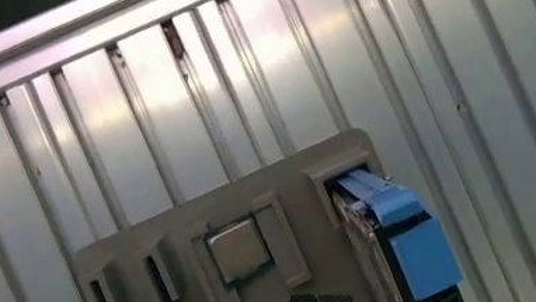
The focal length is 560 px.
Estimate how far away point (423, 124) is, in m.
0.375
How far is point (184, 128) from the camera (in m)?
0.369
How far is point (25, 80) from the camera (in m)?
0.370
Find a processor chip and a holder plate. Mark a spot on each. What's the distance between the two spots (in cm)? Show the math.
Processor chip: pixel (239, 250), depth ≈ 35.1 cm
Holder plate: pixel (159, 260), depth ≈ 33.4 cm
Gap across the image ≈ 4.7 cm
Depth gap = 35.1 - 33.4 = 1.7 cm
Straight-line distance = sqrt(gap across the image^2 + depth gap^2) = sqrt(4.7^2 + 1.7^2) = 5.0 cm
